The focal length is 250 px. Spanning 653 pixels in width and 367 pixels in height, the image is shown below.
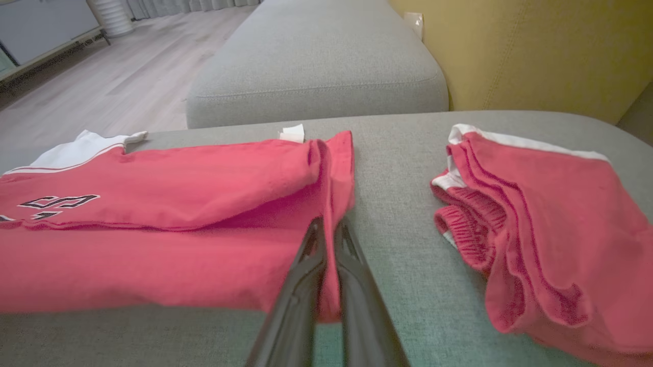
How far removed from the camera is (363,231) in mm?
188

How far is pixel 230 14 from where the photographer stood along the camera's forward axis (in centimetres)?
264.6

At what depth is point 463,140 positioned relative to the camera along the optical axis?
17.8 centimetres

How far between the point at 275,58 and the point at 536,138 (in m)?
0.486

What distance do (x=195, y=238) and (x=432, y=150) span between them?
231mm

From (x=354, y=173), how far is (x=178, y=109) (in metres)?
1.284

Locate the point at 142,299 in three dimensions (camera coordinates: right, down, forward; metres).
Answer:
(-0.112, 0.058, 0.149)

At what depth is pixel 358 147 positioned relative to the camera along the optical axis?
0.270 metres

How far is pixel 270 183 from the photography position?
0.165m

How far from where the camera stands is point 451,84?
51.6 centimetres

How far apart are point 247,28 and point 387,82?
502 mm

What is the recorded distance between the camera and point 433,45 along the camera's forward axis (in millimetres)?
606

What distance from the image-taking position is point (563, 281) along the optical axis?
4.19 inches

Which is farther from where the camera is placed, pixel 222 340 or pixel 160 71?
pixel 160 71

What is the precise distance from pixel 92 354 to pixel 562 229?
28.1 cm

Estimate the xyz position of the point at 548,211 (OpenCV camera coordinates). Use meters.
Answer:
(0.119, 0.004, 0.132)

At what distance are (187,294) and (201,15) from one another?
3665 millimetres

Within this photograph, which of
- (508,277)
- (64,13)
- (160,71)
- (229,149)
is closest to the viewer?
(508,277)

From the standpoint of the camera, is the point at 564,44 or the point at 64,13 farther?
the point at 64,13

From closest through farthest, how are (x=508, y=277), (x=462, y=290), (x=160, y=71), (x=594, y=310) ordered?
(x=594, y=310) → (x=508, y=277) → (x=462, y=290) → (x=160, y=71)

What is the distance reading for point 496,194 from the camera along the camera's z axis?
139 mm

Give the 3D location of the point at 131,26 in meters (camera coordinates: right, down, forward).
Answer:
(-2.059, -1.871, 2.530)
